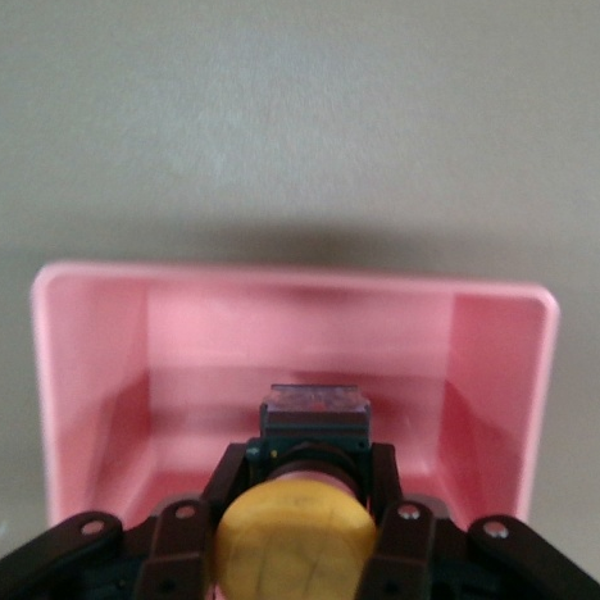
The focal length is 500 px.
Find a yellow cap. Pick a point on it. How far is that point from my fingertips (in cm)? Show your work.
Where the fingertips would meet: pixel (312, 475), depth ≈ 16.4 cm
Yellow cap: pixel (295, 539), depth ≈ 10.8 cm
Ahead = object depth - fingertip depth = 10.8 - 16.4 = -5.6 cm
Right of the fingertips ≈ 0.0 cm
Down from the fingertips ≈ -0.6 cm
Distance = sqrt(ahead^2 + right^2 + down^2) = sqrt((-5.6)^2 + 0.0^2 + (-0.6)^2) = 5.6 cm
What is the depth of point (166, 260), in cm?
19.8
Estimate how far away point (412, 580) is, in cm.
8.8
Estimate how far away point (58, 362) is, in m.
0.14
